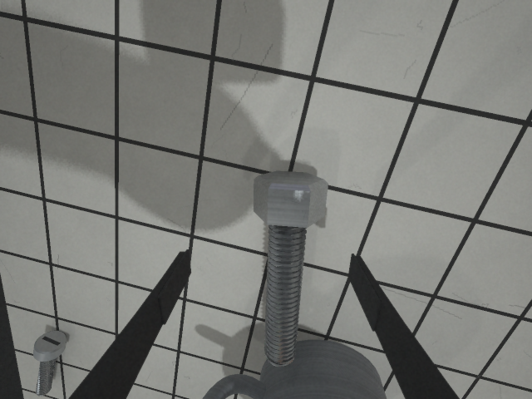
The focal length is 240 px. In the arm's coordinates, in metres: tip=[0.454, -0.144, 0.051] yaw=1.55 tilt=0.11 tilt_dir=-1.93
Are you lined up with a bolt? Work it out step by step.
Bolt: at (286, 252)
Where the gripper would land: (274, 237)
Offset right in the picture ≈ 0.006 m
Offset up in the picture ≈ -0.003 m
Picture right, in the arm's axes = (cos(yaw), sin(yaw)) = (cos(1.55), sin(1.55)) = (0.021, 1.000)
Picture up, in the arm's axes = (-sin(yaw), cos(yaw)) = (-1.000, 0.021)
Move = offset right · picture right + offset up · picture up = 0.006 · (0.021, 1.000) + (-0.003) · (-1.000, 0.021) = (0.003, 0.006) m
Goal = tip + move = (0.454, -0.144) + (0.003, 0.006) = (0.457, -0.138) m
Distance to move = √(0.003² + 0.006²) = 0.007 m
Lined up (within 0.02 m)? 0.007 < 0.02, so yes
